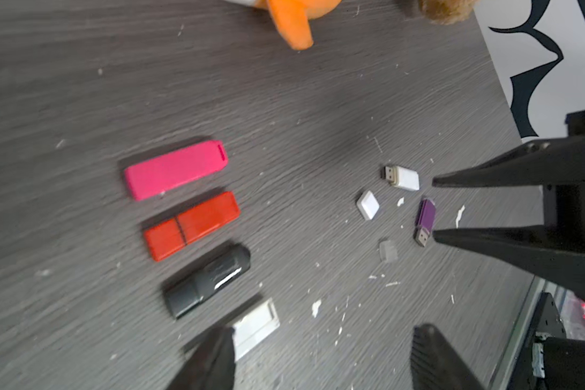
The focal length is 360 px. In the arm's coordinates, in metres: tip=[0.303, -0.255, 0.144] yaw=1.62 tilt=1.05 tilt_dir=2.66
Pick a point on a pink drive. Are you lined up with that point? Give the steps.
Pink drive: at (166, 172)
Spot straight below the gripper: (153, 325)
Offset right in the picture ~ -0.007 m (measured parallel to the ground, though from here the point appears right of the landing spot)
Offset up in the picture ~ 0.073 m
Picture right, in the arm's axes = (cos(yaw), sin(yaw)) = (cos(1.62), sin(1.62)) = (-0.049, 0.999)
Picture up, in the arm's axes = (-sin(yaw), cos(yaw)) = (-0.999, -0.049)
Move = offset right * picture right + offset up * picture up = -0.007 * (-0.049, 0.999) + 0.073 * (-0.999, -0.049) = (-0.073, -0.011) m
Goal = tip + move = (0.303, -0.255) + (-0.073, -0.011) = (0.230, -0.266) m
Length of the move = sqrt((-0.073)**2 + (-0.011)**2) = 0.074 m
Lined up (within 0.02 m)? 0.074 >= 0.02, so no
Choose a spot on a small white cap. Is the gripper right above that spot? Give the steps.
Small white cap: at (366, 203)
Spot straight below the gripper: (153, 325)
Offset right in the picture ~ 0.161 m
Offset up in the picture ~ 0.082 m
Picture right, in the arm's axes = (cos(yaw), sin(yaw)) = (cos(1.62), sin(1.62)) = (-0.049, 0.999)
Picture up, in the arm's axes = (-sin(yaw), cos(yaw)) = (-0.999, -0.049)
Move = offset right * picture right + offset up * picture up = 0.161 * (-0.049, 0.999) + 0.082 * (-0.999, -0.049) = (-0.090, 0.157) m
Goal = tip + move = (0.303, -0.255) + (-0.090, 0.157) = (0.213, -0.098) m
Length of the move = sqrt((-0.090)**2 + 0.157**2) = 0.181 m
Lined up (within 0.02 m)? 0.181 >= 0.02, so no
